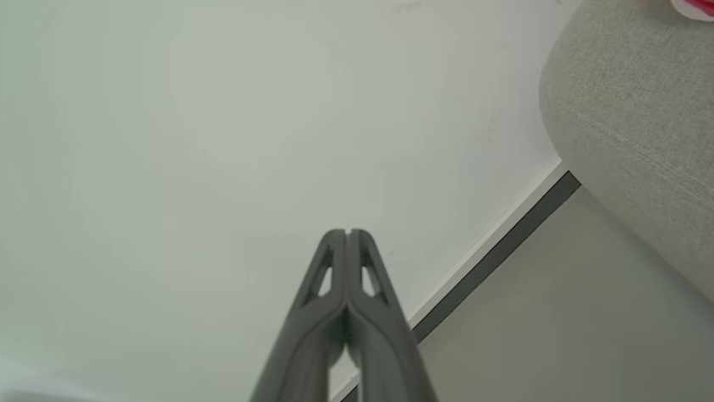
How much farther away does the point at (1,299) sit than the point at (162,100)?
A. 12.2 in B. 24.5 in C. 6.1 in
C
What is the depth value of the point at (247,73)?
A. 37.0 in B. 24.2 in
B
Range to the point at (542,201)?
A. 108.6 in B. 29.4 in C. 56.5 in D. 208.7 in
B
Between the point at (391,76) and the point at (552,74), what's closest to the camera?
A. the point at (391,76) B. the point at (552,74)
B
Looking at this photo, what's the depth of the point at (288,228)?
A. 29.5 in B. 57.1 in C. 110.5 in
A
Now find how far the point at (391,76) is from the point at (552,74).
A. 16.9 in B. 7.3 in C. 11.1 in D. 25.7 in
C
